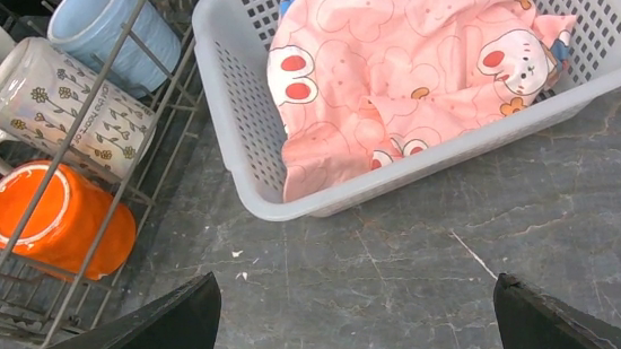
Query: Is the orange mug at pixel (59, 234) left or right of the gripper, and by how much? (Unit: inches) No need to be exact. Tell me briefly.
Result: About 9 in to the left, I think.
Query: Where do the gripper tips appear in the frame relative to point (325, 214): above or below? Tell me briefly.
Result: The gripper tips appear below point (325, 214) in the frame.
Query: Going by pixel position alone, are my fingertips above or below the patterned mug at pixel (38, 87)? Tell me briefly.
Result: The fingertips appear below the patterned mug at pixel (38, 87) in the picture.
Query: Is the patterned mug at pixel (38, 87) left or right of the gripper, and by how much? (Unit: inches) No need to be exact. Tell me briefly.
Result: About 10 in to the left, I think.
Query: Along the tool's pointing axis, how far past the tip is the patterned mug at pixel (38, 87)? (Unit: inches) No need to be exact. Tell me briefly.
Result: 10 in along the approach axis.
